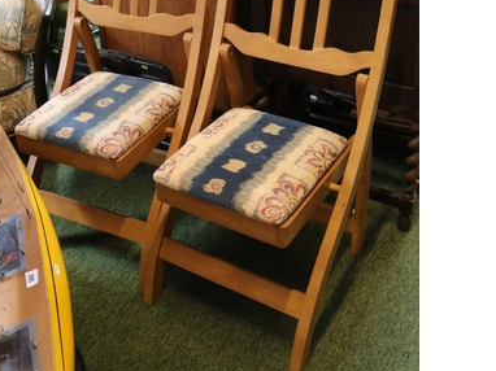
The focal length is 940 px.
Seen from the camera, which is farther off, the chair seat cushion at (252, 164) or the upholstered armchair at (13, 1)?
upholstered armchair

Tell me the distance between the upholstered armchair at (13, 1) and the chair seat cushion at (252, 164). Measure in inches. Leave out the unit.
40.8

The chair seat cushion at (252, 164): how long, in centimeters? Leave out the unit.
45.8

